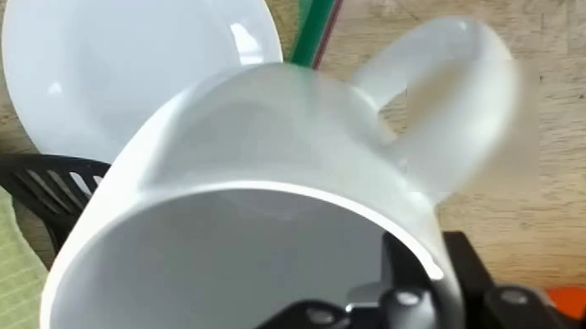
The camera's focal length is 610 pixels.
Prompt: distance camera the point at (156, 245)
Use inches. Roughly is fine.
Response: 8 in

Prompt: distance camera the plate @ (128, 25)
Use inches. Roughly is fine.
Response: 14 in

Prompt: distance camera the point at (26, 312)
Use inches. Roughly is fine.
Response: 16 in

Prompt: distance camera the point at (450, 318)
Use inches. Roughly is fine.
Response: 5 in

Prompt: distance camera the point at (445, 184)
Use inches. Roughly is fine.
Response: 6 in

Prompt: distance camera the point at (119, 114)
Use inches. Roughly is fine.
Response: 15 in

